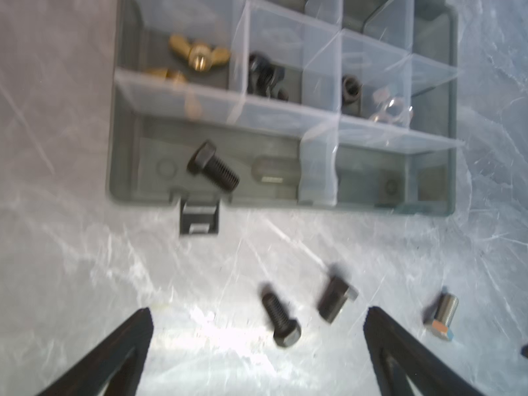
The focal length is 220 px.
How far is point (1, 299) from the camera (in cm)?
14.9
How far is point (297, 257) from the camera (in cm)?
21.9
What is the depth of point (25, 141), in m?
0.15
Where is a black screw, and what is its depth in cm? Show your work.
Position in the image: (205, 162)
Endpoints: (194, 153), (238, 182)
Apparent span = √((238 - 194)² + (182 - 153)²) = 53 px
Actual span ≈ 4.1 cm
Depth = focal length · actual span / apparent span = 220 · 4.1 / 53 = 17.0 cm
